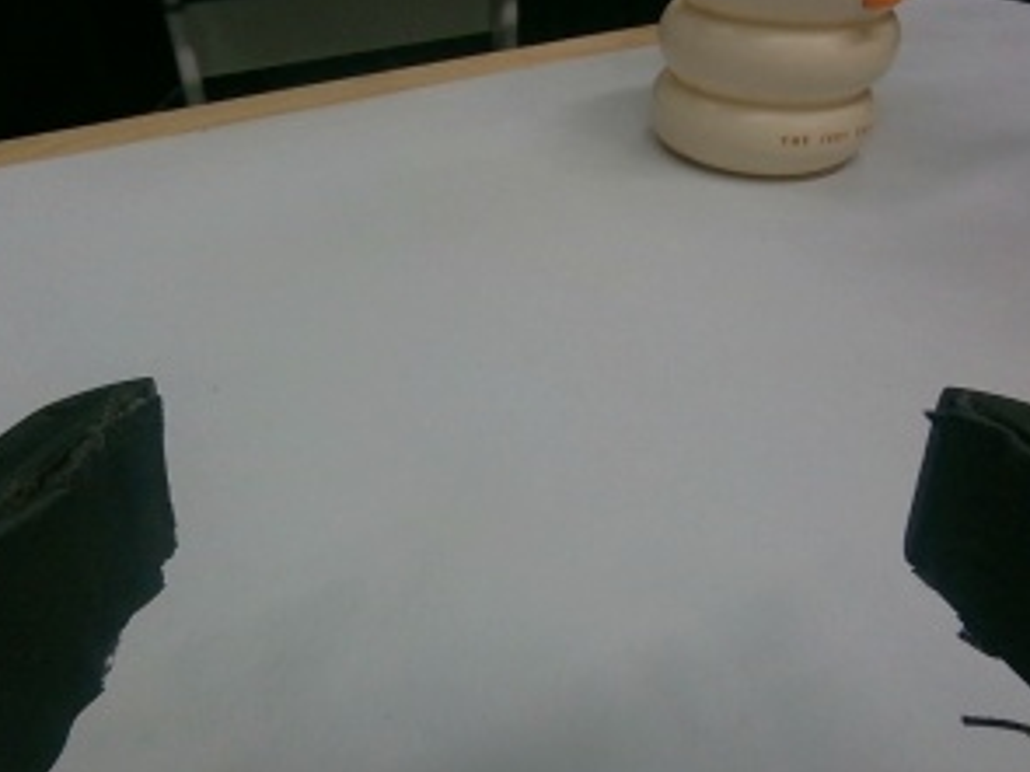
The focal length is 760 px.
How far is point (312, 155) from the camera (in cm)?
37.3
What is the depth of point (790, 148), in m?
0.329
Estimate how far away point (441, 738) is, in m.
0.153
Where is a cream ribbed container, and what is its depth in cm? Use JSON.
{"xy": [780, 33], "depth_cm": 30.5}
